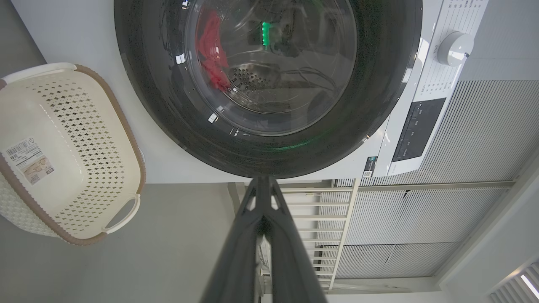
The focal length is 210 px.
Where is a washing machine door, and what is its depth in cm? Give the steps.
Position in the image: (147, 84)
Endpoints: (134, 89), (402, 89)
Apparent span = 402 - 134 = 268 px
Physical span ≈ 47.3 cm
Distance from the camera = focal length · physical span / apparent span = 210 · 47.3 / 268 = 37.1 cm
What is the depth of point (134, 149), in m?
0.478
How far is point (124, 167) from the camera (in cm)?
48.9
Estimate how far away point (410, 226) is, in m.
2.244
